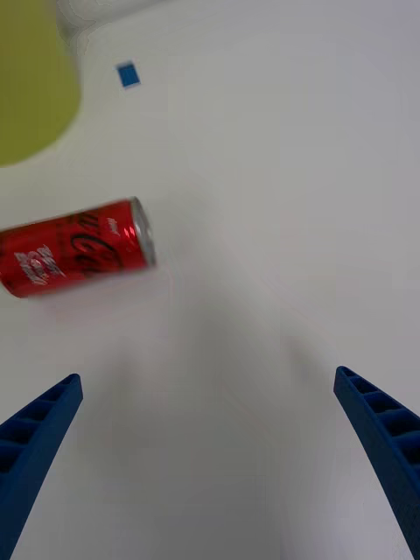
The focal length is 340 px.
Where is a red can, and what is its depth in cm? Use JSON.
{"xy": [48, 255], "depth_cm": 22.5}
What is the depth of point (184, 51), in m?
0.370
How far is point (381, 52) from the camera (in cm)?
34.0
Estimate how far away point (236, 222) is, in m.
0.278
